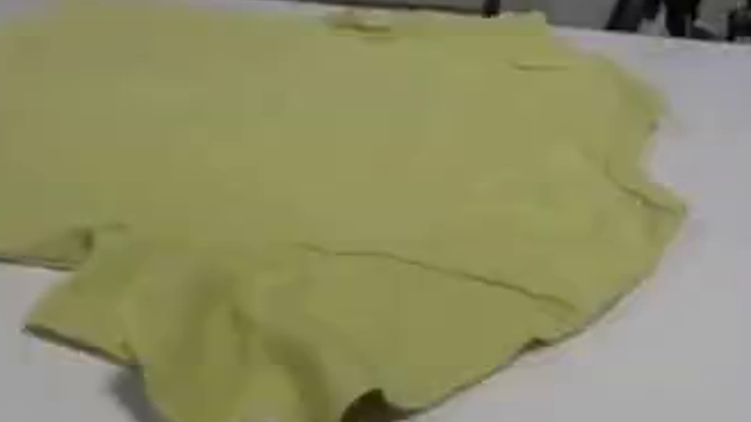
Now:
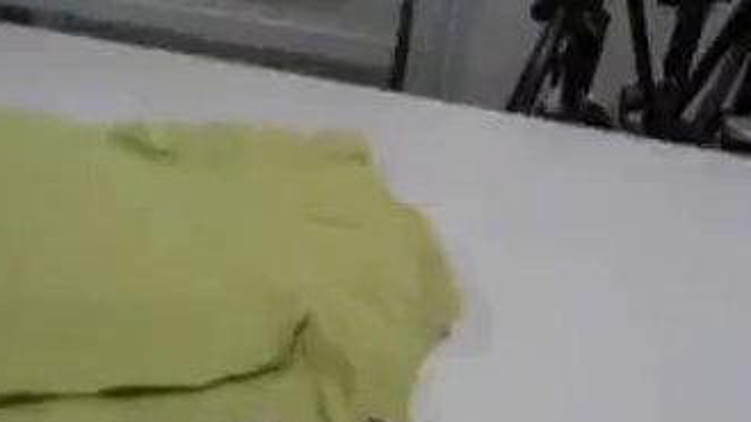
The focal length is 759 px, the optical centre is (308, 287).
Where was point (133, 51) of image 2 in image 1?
[230, 1]
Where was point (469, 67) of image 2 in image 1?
[554, 7]
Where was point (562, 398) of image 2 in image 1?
out of view
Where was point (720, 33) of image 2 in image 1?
out of view
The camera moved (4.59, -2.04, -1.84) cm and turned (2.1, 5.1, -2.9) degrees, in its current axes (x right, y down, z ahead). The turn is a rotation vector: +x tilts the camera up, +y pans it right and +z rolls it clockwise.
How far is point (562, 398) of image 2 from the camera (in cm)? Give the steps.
Same point in image 1: out of view, so can't triangulate
Estimated depth ≈ 33.3 cm
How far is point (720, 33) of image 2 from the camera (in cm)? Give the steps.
Same point in image 1: out of view, so can't triangulate
Estimated depth ≈ 114.8 cm
